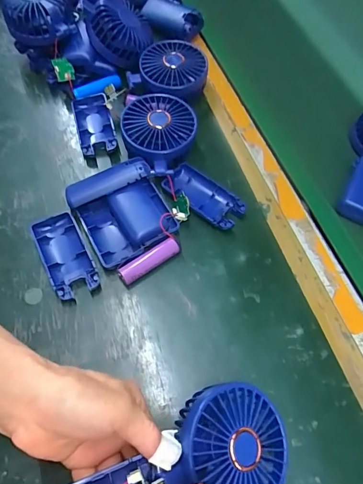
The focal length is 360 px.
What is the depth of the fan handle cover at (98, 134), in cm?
43.9
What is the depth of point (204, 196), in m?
0.395
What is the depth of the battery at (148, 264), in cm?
36.7
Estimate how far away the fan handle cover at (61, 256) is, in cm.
36.8
